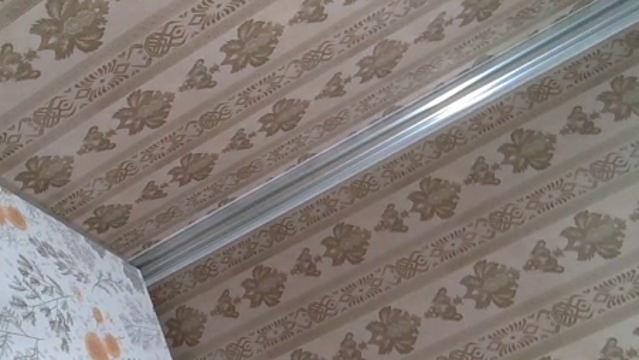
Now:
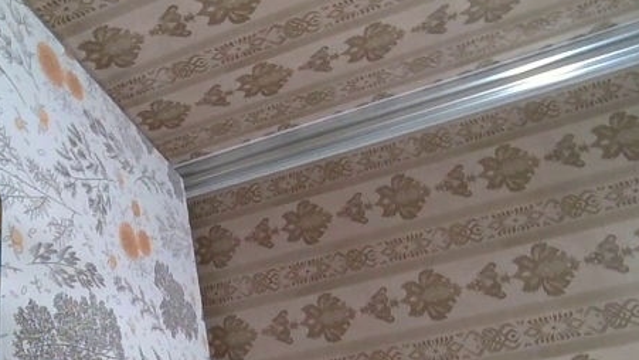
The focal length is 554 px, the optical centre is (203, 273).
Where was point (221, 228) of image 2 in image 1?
[186, 308]
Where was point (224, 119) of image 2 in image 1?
[166, 208]
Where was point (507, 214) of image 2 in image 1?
[445, 240]
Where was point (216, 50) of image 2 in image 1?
[142, 153]
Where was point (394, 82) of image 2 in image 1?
[313, 143]
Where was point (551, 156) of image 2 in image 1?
[470, 180]
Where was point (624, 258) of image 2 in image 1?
[557, 259]
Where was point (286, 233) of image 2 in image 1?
[248, 299]
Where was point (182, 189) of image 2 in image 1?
[140, 279]
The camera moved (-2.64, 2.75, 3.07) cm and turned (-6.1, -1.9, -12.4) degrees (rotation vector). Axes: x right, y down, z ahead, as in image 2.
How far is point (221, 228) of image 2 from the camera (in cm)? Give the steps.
Same point in image 1: (186, 308)
Lens distortion: small
Without the rotation = (186, 308) rotated by (6.1, 1.9, 12.4) degrees = (204, 247)
Disparity in y = 247 - 228 = 19 px
Pixels from centre = 247 - 273 = -26 px
Depth = (focal length * move down - pixels from centre * move ahead) / disparity = (554 * 2.75 - (-26) * 3.07) / 19 = (1523.5 - (-79.82)) / 19 = 1603.32 / 19 = 84.4 cm
